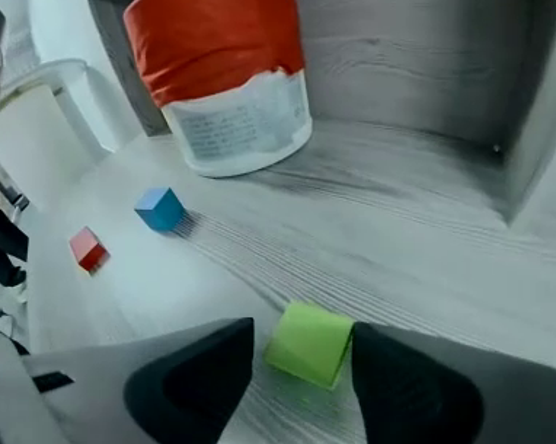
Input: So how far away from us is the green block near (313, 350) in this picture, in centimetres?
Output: 10.4 cm
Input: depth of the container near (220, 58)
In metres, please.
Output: 0.152 m
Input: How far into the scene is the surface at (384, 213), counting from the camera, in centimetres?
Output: 15.7 cm
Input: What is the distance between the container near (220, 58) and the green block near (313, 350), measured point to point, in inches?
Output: 8.4 in
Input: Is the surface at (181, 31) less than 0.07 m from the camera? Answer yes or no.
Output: no
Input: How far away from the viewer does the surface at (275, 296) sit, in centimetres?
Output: 13.6 cm
